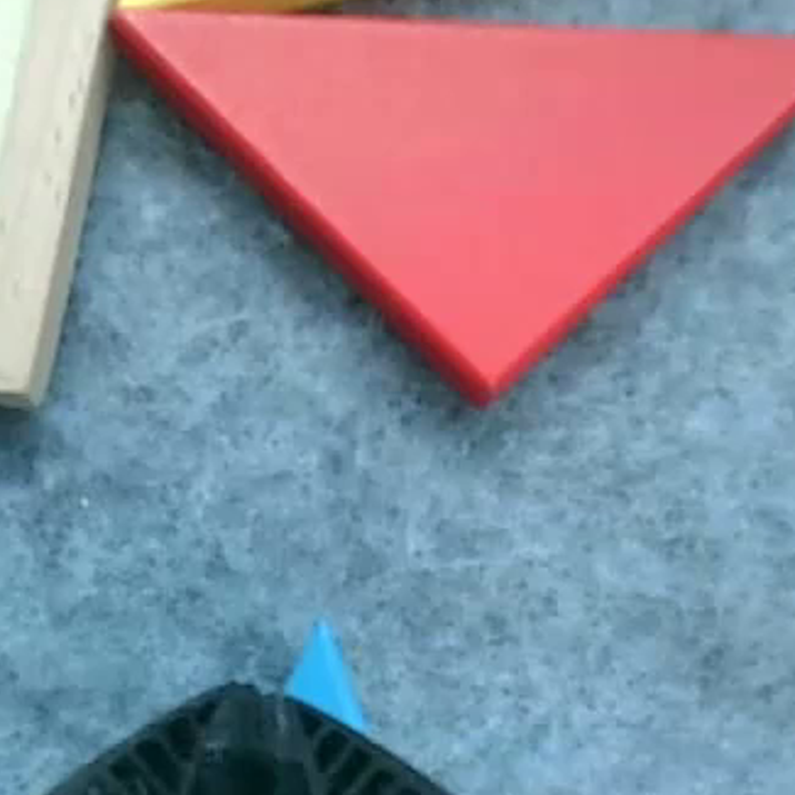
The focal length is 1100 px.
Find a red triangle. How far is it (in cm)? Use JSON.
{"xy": [485, 172], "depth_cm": 13.6}
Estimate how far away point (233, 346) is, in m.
0.142
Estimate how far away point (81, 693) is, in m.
0.135
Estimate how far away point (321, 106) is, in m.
0.137
